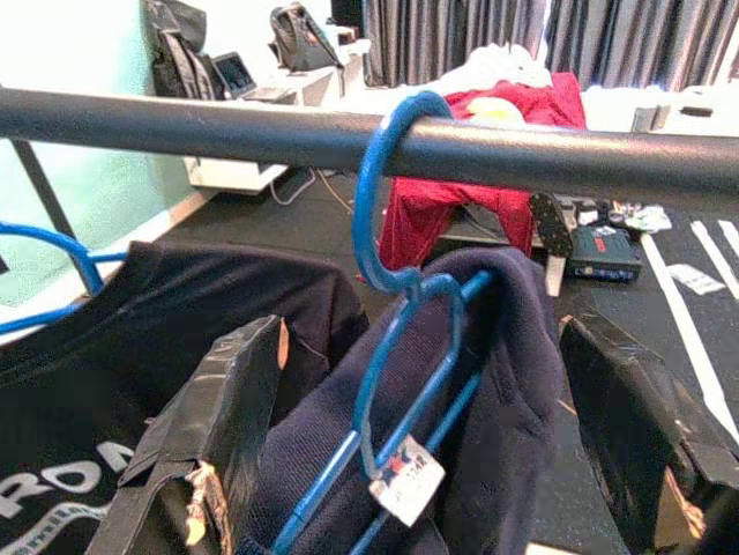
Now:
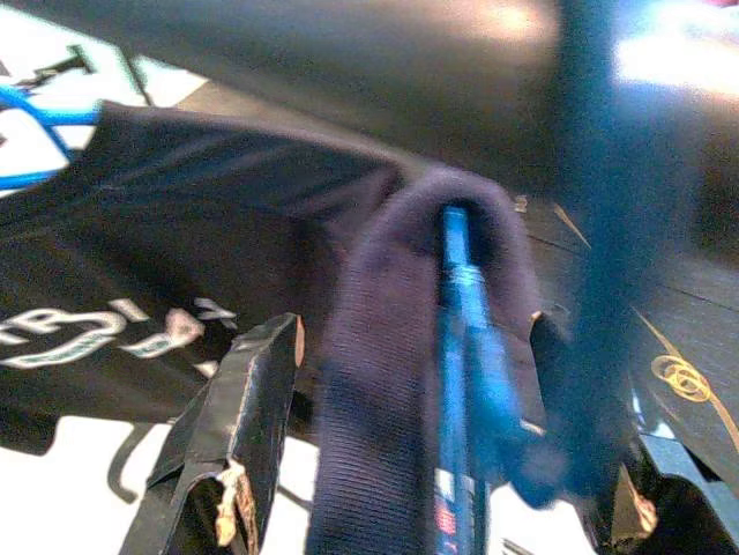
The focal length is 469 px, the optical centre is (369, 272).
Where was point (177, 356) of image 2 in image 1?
hidden
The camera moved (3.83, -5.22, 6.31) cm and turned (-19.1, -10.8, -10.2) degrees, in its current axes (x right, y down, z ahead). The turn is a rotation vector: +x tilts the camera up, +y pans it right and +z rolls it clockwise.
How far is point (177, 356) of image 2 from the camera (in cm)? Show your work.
Match in image 1: hidden, so can't triangulate
Depth by eye ≈ 34.7 cm
